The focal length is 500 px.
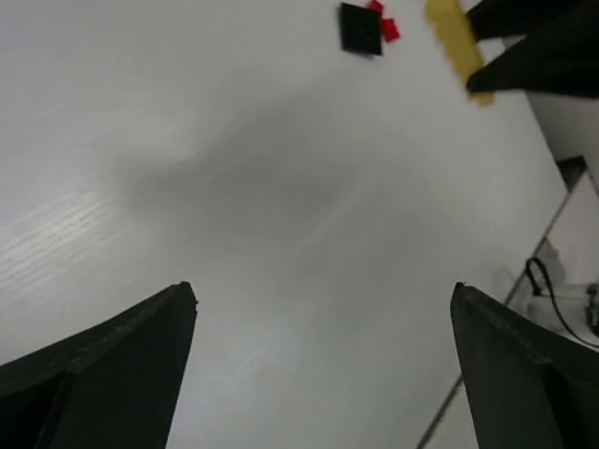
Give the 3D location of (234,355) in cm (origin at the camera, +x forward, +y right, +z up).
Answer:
(37.4, -4.8, -9.7)

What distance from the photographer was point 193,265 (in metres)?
0.37

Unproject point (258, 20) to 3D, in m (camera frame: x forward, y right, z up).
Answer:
(0.439, -0.035, 0.176)

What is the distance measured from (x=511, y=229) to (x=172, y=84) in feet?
1.52

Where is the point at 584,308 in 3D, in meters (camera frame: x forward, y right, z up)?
(0.552, 0.333, -0.098)

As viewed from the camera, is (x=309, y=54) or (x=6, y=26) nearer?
(x=6, y=26)

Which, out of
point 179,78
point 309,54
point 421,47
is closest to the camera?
point 179,78

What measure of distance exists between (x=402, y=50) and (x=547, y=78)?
1.024 feet

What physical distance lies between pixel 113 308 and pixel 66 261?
0.134 feet

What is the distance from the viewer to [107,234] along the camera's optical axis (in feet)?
1.10

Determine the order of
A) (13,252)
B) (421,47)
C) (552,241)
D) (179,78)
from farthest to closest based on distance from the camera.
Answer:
(552,241) → (421,47) → (179,78) → (13,252)

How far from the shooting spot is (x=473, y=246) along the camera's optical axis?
0.58 metres

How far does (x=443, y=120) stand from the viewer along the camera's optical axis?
581 millimetres

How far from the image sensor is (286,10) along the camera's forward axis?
460mm

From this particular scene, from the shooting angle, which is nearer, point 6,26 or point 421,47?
point 6,26

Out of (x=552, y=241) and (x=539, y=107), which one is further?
(x=539, y=107)

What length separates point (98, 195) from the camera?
0.34m

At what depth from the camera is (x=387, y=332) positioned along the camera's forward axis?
47.1cm

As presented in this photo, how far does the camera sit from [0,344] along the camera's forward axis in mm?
291

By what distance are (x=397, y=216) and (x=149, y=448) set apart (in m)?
0.41

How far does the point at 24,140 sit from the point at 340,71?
0.29 metres

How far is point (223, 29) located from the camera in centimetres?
41.6

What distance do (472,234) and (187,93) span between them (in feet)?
1.20
